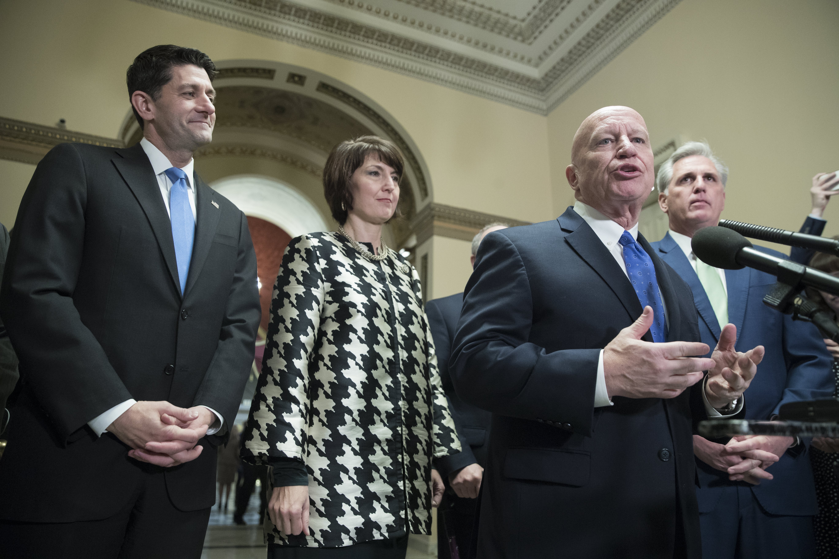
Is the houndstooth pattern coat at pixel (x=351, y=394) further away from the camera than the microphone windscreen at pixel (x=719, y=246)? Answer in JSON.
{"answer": true}
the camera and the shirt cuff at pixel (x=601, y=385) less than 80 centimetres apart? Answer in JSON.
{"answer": false}
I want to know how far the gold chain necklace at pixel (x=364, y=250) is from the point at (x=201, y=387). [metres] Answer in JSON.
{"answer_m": 0.583}
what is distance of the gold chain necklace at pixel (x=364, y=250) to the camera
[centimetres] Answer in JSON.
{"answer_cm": 201.9}
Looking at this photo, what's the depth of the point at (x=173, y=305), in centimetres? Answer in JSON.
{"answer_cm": 165.1}
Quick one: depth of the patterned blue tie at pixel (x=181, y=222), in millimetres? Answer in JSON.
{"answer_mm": 1775}
